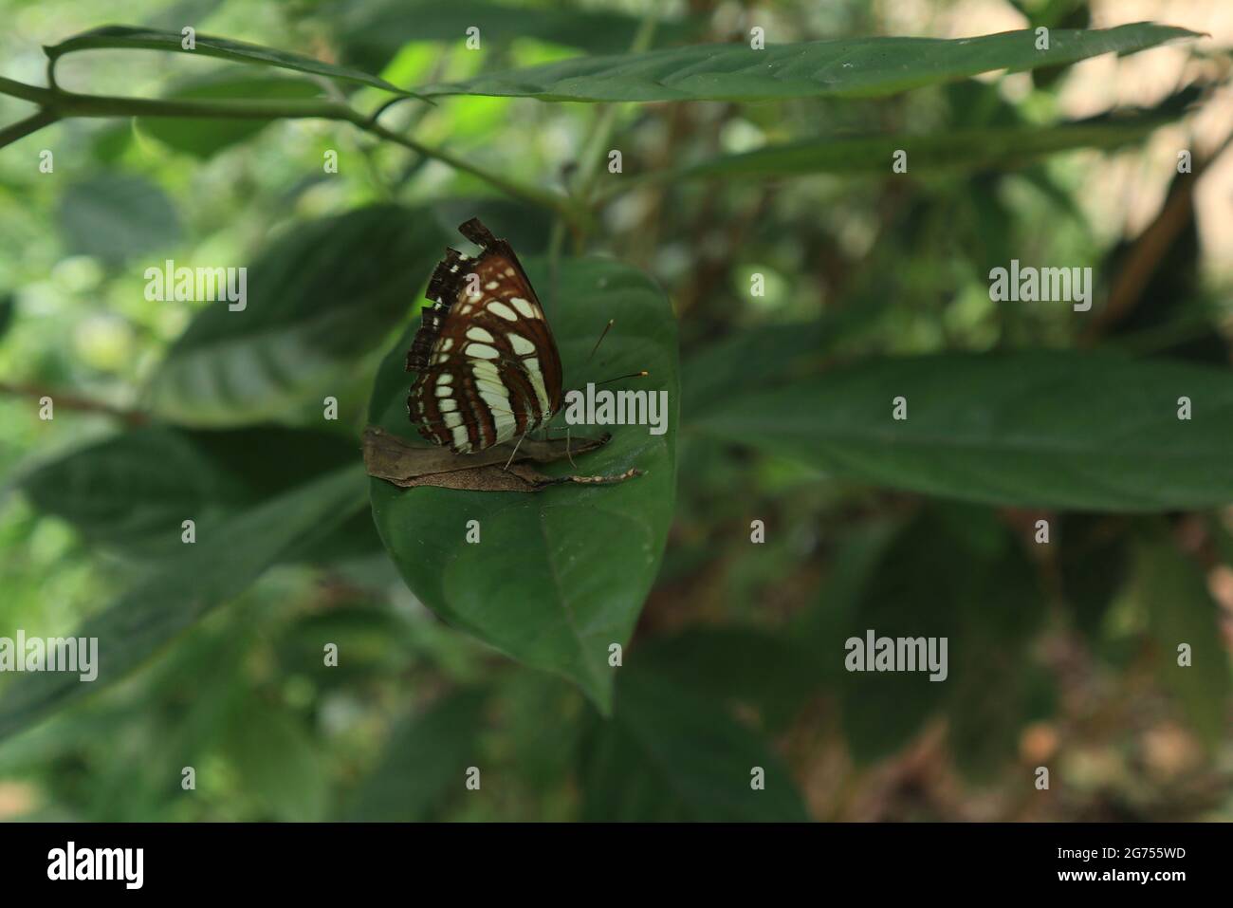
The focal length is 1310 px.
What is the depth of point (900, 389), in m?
0.295
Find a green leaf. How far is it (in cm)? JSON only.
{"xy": [802, 65], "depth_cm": 18.3}
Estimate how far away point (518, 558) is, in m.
0.185
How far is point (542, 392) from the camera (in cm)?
21.9
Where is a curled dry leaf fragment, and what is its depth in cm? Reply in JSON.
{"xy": [475, 465], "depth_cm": 20.8}
